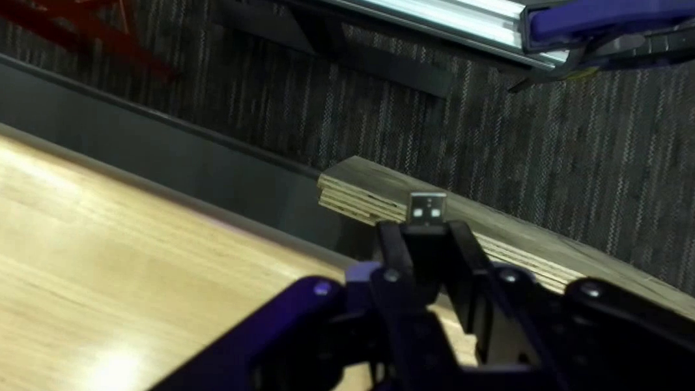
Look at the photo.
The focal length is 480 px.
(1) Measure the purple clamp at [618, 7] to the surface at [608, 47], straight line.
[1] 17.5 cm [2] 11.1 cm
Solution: [2] 11.1 cm
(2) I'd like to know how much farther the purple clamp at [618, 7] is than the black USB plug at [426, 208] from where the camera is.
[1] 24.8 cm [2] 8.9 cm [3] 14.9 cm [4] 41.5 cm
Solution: [2] 8.9 cm
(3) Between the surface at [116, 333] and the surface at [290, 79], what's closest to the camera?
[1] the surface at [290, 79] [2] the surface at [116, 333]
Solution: [2] the surface at [116, 333]
